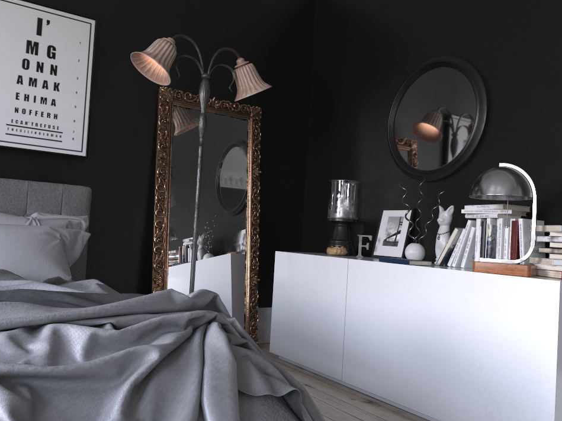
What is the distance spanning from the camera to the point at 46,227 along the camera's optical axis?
11.0 feet

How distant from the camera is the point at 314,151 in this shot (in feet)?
16.9

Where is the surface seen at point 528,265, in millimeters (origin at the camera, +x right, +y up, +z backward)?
(1248, -278, -2634)

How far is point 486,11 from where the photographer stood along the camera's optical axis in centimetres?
361

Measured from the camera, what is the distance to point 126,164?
167 inches

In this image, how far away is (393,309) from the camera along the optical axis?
10.6 ft

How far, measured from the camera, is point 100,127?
4.13 metres

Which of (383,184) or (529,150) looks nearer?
(529,150)

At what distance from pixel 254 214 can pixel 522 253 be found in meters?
2.44

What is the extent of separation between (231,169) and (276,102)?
857 millimetres

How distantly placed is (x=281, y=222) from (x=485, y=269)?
8.40ft

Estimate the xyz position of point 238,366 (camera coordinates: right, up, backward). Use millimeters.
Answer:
(-143, -530, -1778)

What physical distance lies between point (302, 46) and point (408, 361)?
3332 mm

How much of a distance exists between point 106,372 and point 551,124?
2.88m

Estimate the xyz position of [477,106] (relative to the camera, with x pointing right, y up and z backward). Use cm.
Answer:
(133, 71, -357)

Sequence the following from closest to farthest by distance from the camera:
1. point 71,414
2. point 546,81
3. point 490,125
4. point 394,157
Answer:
1. point 71,414
2. point 546,81
3. point 490,125
4. point 394,157

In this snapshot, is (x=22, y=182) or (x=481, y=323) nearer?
(x=481, y=323)

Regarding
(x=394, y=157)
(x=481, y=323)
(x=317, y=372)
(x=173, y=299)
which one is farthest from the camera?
(x=394, y=157)

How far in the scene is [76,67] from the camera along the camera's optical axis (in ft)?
13.1

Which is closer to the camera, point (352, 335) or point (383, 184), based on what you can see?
point (352, 335)

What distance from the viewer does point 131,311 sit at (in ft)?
6.09

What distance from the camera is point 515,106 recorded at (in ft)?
11.1

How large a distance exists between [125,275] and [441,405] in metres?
2.59
